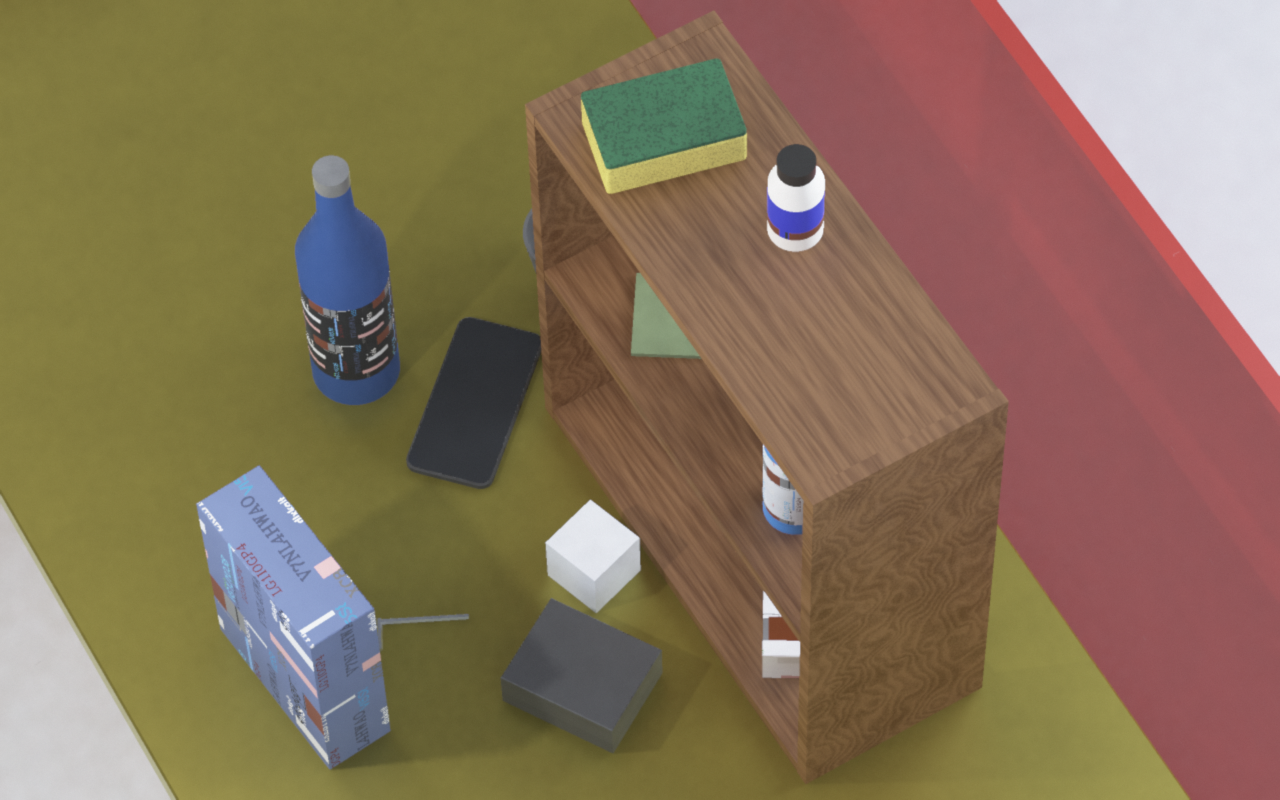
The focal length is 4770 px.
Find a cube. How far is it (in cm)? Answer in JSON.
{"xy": [593, 556], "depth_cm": 393.9}
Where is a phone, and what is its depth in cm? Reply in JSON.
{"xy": [474, 403], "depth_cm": 407.3}
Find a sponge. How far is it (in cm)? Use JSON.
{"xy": [663, 125], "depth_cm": 363.3}
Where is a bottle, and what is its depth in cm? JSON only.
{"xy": [346, 293], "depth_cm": 393.4}
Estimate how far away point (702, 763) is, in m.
3.90
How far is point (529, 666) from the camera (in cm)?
390.2
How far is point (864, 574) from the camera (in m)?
3.64
